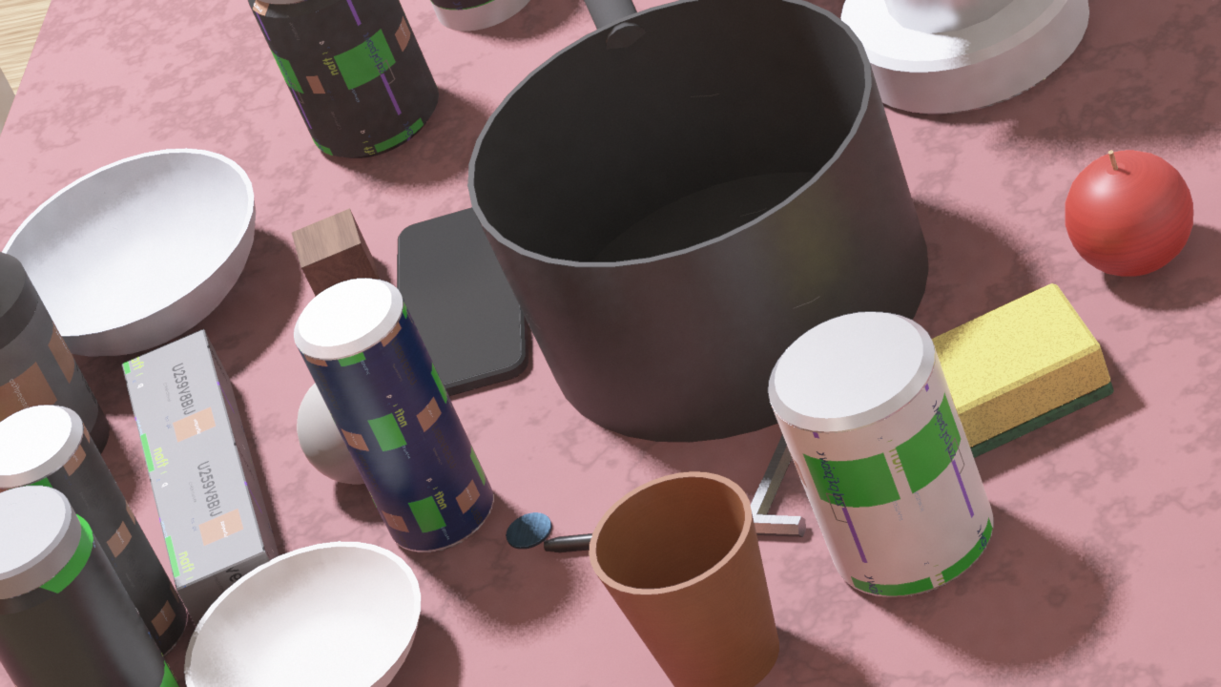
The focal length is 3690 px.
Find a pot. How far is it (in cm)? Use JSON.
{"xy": [685, 173], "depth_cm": 187.7}
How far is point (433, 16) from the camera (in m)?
2.093
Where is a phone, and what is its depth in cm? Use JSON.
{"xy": [461, 301], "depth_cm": 187.2}
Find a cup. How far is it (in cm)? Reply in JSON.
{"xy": [678, 549], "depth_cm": 162.7}
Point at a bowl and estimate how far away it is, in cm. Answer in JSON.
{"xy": [138, 248], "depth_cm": 200.0}
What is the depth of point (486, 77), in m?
2.030
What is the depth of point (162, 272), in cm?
198.2
